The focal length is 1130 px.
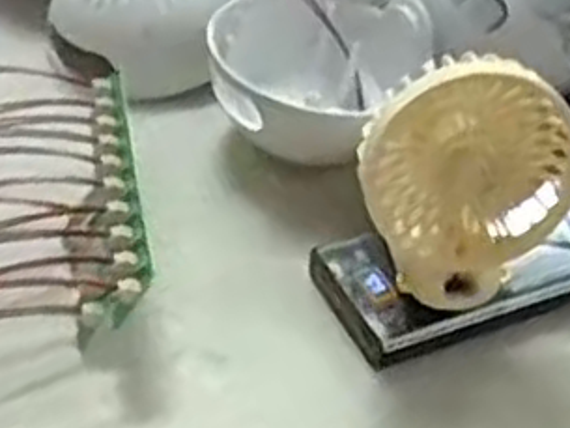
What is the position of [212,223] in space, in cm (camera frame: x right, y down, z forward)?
(-3.6, 0.4, 55.3)

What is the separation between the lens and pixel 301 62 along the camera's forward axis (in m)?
0.608

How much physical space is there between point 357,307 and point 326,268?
0.024 m

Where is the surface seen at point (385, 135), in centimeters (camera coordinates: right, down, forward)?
(4.0, -3.1, 44.1)

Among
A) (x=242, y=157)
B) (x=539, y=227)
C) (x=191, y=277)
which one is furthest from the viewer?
(x=242, y=157)

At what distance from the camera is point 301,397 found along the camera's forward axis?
478mm

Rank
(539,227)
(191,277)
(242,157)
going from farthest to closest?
(242,157) → (191,277) → (539,227)

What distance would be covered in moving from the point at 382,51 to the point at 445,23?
0.039m

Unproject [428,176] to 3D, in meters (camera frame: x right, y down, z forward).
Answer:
(0.057, -0.015, 0.447)

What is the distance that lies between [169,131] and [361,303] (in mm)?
149

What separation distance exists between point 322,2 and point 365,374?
21.8 cm

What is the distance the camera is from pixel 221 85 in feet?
1.847

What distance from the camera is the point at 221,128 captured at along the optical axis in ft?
1.945

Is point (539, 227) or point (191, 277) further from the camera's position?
point (191, 277)

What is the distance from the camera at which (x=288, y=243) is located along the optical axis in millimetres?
544

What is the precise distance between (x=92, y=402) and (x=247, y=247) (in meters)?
0.113

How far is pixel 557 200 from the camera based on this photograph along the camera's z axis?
0.452 metres

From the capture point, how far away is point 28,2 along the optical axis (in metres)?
0.689

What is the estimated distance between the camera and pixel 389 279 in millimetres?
504

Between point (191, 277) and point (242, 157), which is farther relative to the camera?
point (242, 157)

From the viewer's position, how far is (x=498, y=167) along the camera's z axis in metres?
0.447

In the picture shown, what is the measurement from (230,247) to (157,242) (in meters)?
0.035
